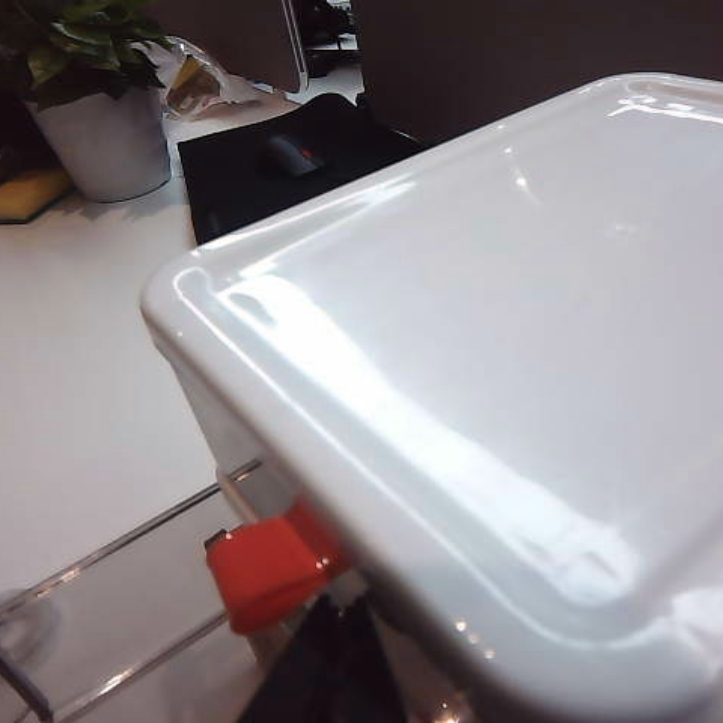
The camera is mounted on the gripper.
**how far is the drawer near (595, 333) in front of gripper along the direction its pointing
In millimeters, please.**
Roughly 39 mm

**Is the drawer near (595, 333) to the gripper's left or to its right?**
Right

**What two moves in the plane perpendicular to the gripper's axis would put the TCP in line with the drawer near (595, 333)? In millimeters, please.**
40 mm to the right, 25 mm up

